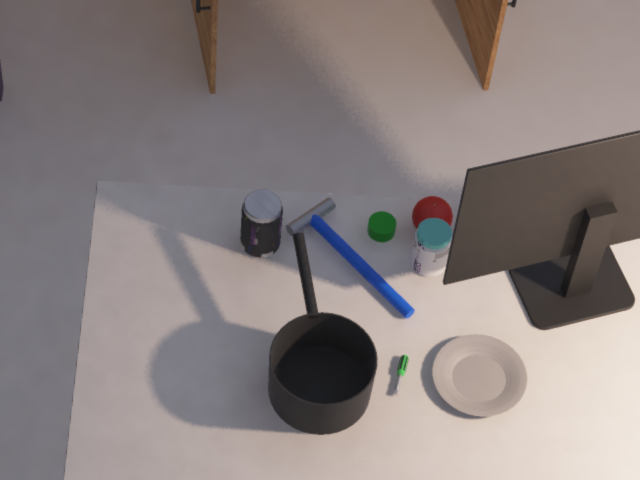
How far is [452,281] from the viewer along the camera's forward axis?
3.464 m

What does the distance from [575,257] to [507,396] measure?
0.296 metres

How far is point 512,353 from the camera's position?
11.535 ft

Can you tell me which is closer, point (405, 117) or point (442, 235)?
point (442, 235)

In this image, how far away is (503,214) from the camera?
10.910 feet

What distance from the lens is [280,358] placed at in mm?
3476

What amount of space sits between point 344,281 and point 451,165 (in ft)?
3.901

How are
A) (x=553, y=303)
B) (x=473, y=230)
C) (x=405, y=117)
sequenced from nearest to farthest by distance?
(x=473, y=230) → (x=553, y=303) → (x=405, y=117)

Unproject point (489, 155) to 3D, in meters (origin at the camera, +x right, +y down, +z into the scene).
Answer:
(0.439, -0.219, 4.751)

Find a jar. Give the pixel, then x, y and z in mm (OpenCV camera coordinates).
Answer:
(431,247), at (215, 14, 3540)

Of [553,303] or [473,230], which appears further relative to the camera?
[553,303]

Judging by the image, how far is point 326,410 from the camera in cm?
332.5

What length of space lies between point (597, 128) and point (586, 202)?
1.480 metres

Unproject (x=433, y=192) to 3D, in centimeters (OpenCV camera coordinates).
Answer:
(28.9, -12.1, 467.0)

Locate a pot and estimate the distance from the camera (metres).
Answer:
(320, 365), 3.485 metres

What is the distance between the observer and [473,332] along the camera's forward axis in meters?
3.556

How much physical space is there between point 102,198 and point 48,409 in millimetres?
756

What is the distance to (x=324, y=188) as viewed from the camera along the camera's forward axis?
15.272 feet

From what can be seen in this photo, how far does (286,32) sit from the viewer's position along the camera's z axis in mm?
4947
